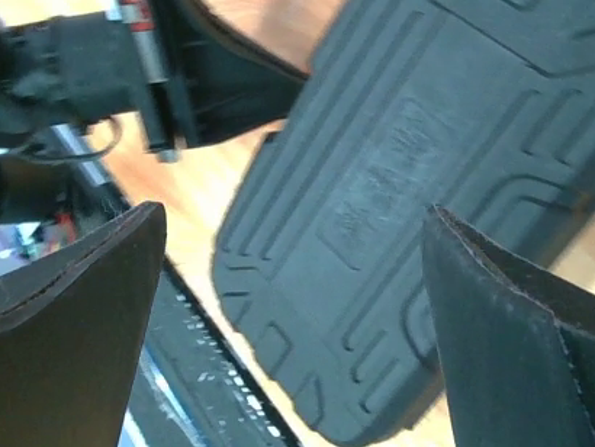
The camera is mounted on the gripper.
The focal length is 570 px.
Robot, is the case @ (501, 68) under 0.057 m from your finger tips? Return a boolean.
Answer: false
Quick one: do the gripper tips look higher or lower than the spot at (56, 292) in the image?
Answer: higher
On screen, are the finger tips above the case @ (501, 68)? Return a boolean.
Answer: false
